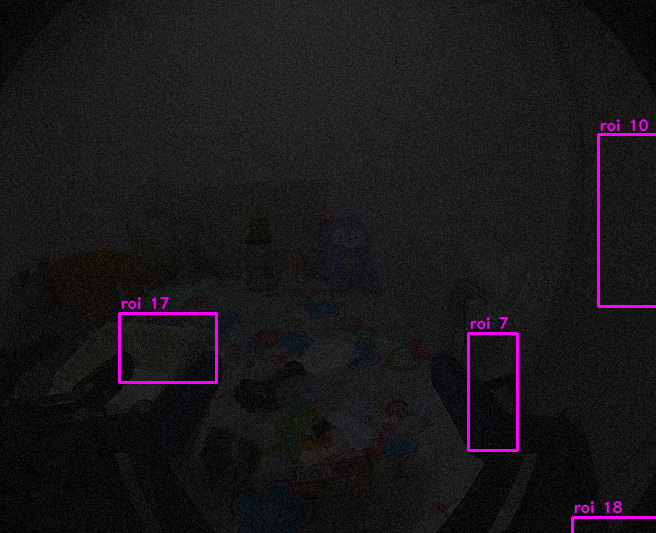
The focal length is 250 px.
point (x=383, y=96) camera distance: 23.3 inches
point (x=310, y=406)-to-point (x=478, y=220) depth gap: 18.6 inches
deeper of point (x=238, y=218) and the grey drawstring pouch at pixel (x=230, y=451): point (x=238, y=218)
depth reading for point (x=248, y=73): 21.3 inches
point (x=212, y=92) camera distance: 21.9 inches
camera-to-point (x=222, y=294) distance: 25.2 inches
